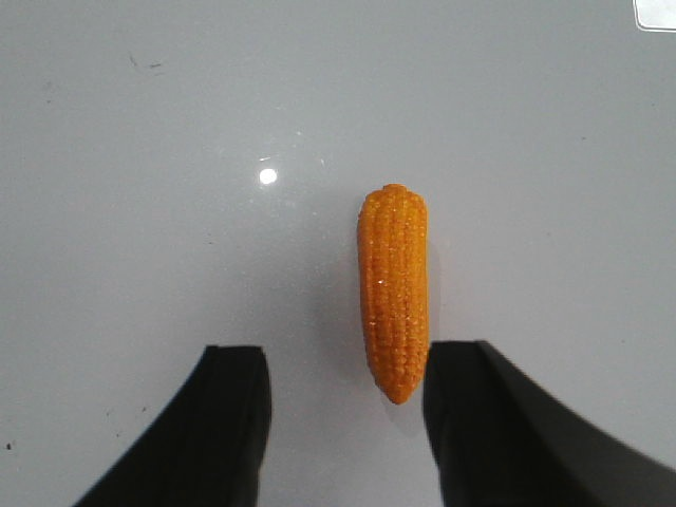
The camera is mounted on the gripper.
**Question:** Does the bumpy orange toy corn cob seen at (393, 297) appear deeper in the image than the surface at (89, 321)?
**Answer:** nope

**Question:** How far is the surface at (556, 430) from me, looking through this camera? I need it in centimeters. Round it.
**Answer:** 8 cm

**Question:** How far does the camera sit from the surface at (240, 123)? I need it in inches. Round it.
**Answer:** 16 in

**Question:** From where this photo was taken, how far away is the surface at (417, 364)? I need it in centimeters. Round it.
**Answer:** 30 cm

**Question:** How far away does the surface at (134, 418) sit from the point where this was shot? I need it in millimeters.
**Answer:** 335 mm

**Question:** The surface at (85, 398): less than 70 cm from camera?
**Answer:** yep

